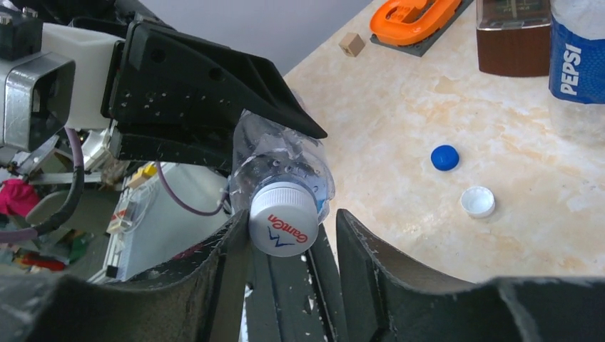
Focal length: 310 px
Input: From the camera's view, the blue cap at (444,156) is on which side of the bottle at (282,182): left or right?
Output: right
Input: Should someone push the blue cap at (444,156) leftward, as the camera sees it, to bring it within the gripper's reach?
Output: yes
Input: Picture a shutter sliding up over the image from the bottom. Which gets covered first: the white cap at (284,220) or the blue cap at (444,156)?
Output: the white cap
